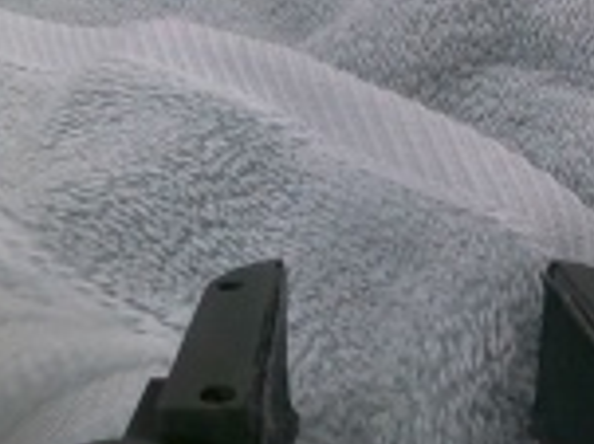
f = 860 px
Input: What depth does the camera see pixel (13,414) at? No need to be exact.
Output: 5 inches
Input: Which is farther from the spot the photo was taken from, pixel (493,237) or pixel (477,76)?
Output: pixel (477,76)
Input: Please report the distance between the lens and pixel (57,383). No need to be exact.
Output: 6 inches
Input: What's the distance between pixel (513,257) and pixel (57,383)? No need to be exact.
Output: 3 inches
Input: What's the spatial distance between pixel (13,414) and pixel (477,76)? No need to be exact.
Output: 4 inches
